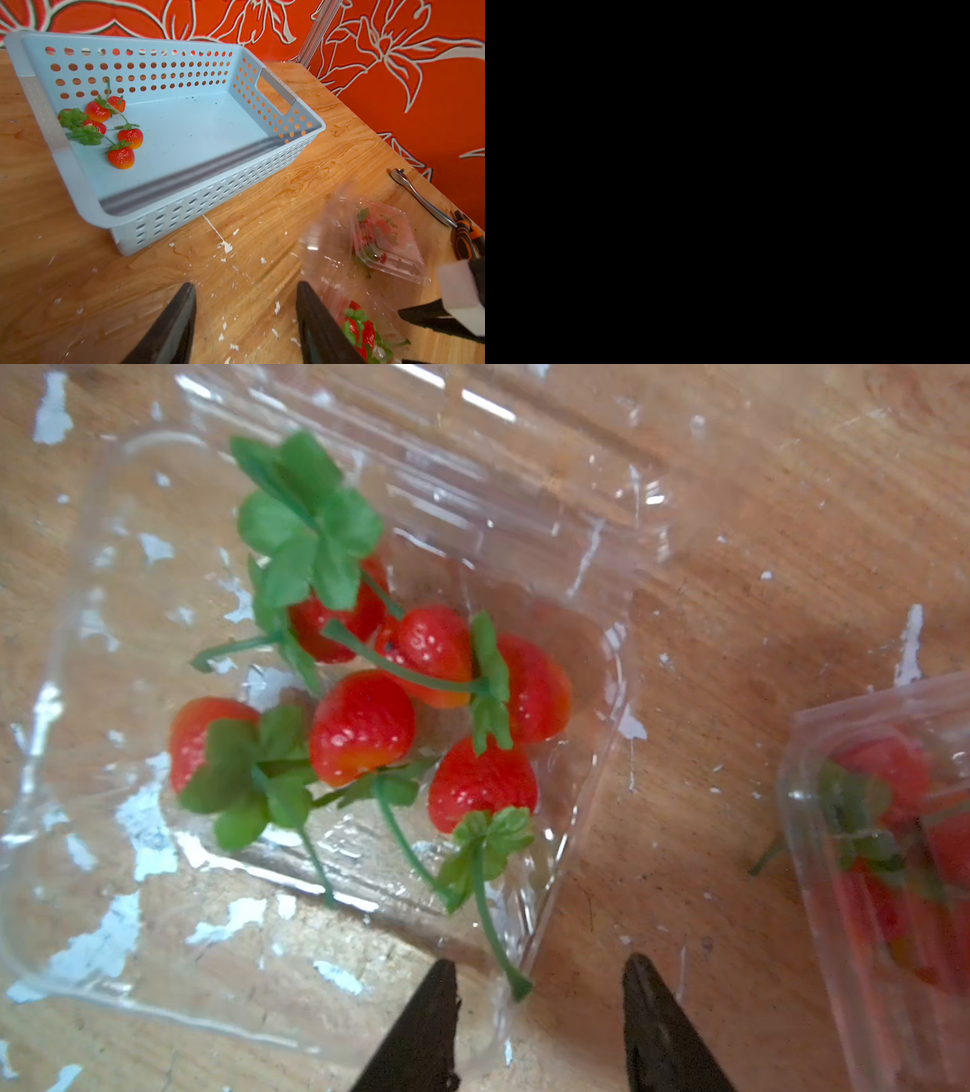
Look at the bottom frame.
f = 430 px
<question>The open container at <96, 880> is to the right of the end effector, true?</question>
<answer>No.</answer>
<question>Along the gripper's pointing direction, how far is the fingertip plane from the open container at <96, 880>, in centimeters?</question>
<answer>2.2 cm.</answer>
